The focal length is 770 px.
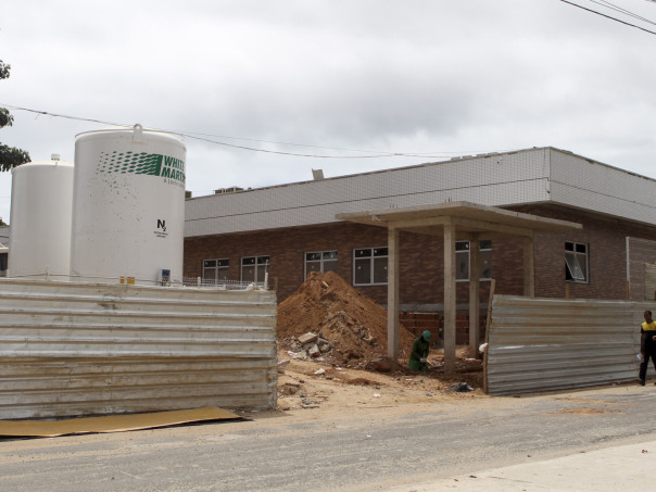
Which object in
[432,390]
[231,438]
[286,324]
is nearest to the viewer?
[231,438]

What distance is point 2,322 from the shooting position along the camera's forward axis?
1001 centimetres

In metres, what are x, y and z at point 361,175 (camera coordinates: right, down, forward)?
(1.22, -2.62, 28.71)

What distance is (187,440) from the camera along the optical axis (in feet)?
31.4

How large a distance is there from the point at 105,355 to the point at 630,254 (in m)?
23.8

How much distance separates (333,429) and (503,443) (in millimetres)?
2458

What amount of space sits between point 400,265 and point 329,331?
7846mm

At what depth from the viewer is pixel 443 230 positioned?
20957mm

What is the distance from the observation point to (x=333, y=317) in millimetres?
21992

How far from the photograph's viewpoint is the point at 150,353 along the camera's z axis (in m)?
11.3

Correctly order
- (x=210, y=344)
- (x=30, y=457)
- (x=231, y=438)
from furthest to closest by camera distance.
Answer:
(x=210, y=344)
(x=231, y=438)
(x=30, y=457)

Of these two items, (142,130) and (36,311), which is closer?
(36,311)

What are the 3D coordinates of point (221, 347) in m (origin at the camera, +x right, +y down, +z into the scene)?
(-1.70, 1.60, 12.15)

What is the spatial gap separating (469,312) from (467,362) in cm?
264

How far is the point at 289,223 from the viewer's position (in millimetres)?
30789

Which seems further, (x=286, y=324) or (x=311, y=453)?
(x=286, y=324)

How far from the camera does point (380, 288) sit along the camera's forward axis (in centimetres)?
2911

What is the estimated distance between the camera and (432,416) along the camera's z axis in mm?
12441

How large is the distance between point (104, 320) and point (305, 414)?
3.84m

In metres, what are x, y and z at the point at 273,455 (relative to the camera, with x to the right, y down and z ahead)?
(-0.60, 2.30, 8.44)

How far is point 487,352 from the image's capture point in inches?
625

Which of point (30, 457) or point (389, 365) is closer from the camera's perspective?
point (30, 457)

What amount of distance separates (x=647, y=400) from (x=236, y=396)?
7976 mm
